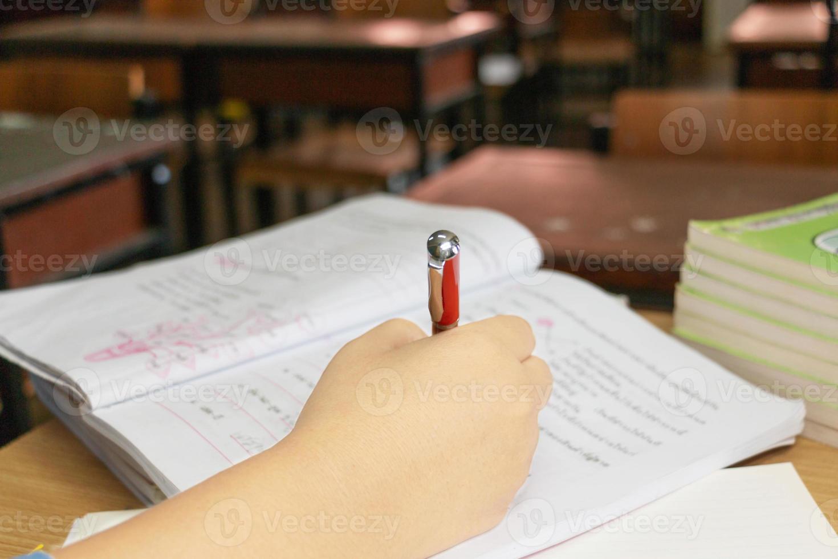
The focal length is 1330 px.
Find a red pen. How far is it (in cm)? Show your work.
Pixel: (443, 280)
Opposite edges: (443, 230), (443, 331)
Size in the image = 331 − 230 = 101 px
True size ≈ 4.0 cm
Distance from the camera = focal length × true size ÷ size in the image = 1330 × 4.0 ÷ 101 = 52.7 cm
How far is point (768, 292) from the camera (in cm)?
64.1
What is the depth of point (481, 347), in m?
0.552
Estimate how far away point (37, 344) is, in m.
0.631
